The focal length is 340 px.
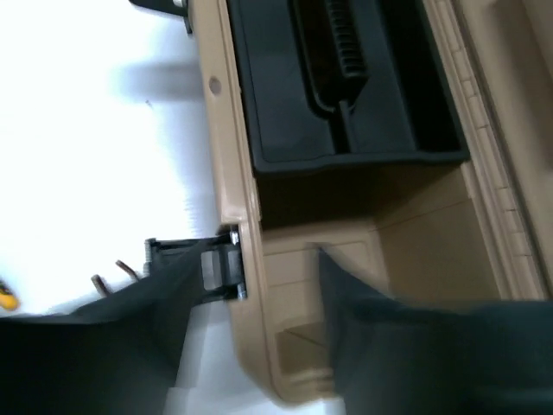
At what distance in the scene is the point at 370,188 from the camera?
0.437 metres

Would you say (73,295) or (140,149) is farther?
(140,149)

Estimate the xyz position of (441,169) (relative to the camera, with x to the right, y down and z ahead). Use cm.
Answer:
(16.7, -4.0, 32.8)

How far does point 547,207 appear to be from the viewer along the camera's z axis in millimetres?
281

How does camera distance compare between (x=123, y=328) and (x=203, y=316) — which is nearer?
(x=123, y=328)

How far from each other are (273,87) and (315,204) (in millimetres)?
170

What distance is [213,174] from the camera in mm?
238

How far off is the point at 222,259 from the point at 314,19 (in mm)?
236

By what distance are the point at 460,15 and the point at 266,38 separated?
0.190 metres

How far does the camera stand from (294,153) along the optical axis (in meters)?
0.306

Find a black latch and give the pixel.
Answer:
(203, 264)

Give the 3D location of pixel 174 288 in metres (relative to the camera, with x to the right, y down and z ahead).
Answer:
(-0.026, 0.021, 0.093)

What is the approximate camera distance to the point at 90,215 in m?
0.365

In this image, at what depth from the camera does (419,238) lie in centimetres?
36.9

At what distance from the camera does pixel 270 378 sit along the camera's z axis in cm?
21.0

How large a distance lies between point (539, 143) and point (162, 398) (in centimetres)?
35.6

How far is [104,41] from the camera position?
0.416 metres

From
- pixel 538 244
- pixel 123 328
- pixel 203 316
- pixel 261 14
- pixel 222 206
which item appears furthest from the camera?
pixel 203 316
